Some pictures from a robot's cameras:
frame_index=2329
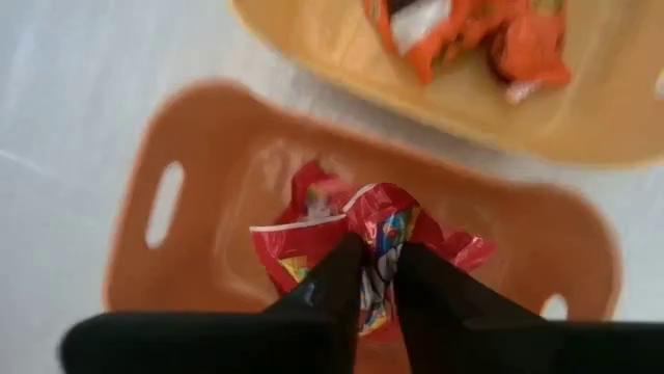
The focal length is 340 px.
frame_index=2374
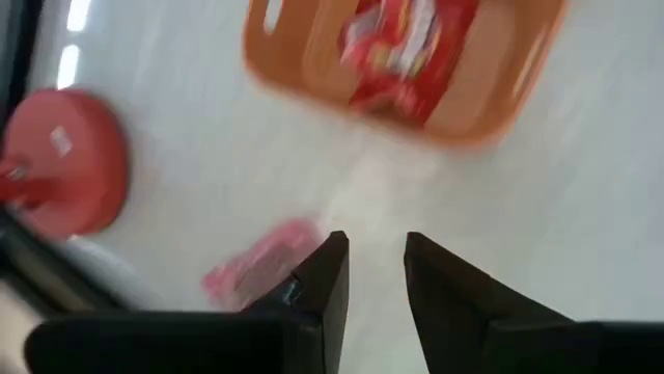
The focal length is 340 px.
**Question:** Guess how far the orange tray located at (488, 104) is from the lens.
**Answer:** 0.202 meters

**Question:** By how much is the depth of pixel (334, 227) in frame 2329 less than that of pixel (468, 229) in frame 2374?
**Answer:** 0.102 meters

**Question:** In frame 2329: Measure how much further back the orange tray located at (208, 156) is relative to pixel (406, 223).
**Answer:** 0.033 meters

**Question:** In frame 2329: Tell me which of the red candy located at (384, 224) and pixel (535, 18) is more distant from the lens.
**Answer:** Pixel (535, 18)

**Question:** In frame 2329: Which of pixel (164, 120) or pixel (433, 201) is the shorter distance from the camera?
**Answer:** Pixel (164, 120)

